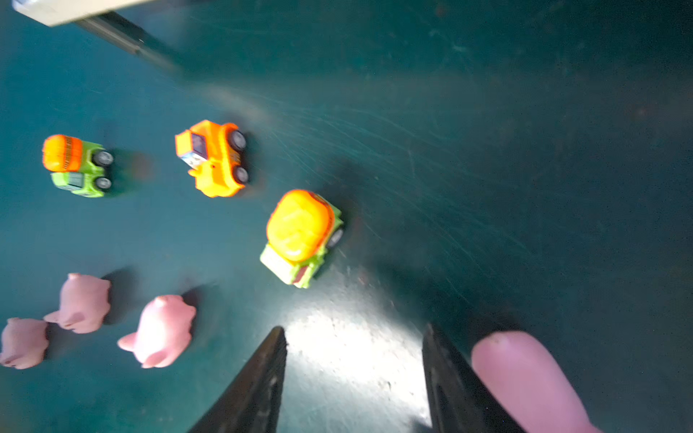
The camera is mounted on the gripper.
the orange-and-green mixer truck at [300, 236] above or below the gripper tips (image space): above
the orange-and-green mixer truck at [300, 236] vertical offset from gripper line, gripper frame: up: 2.3 cm
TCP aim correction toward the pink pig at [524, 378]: right: 6.3 cm; down: 0.3 cm
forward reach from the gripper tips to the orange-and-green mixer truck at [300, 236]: 3.1 cm
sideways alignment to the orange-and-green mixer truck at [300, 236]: left: 2.0 cm
